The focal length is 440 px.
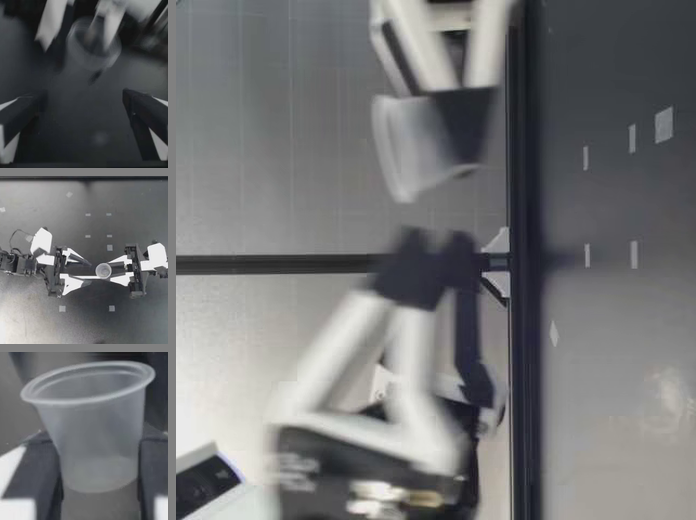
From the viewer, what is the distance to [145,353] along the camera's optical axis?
0.541 metres

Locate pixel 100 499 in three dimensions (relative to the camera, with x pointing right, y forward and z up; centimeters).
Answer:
(1.3, 34.9, -5.0)

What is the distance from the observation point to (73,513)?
341 millimetres

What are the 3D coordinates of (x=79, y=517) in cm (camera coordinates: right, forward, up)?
(-0.3, 33.6, -6.2)

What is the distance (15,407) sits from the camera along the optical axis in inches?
18.72

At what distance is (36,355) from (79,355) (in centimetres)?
5.7

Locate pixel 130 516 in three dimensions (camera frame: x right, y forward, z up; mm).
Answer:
(35, 331, -61)

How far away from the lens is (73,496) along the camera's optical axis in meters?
0.356

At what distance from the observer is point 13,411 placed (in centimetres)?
47.1

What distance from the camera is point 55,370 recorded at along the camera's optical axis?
1.737 ft

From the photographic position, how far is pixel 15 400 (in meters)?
0.488

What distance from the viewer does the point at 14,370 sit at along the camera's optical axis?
546 millimetres

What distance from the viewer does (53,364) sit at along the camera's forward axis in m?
0.543
